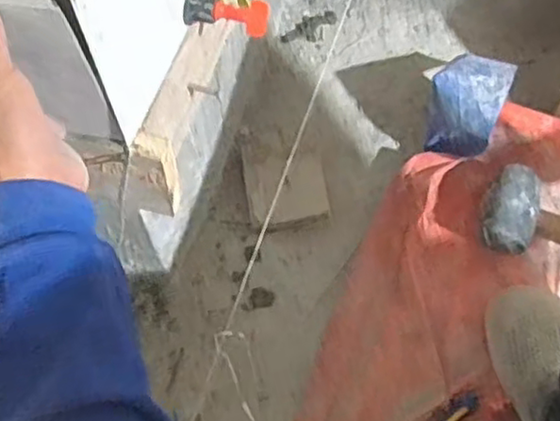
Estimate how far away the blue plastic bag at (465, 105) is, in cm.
83.0
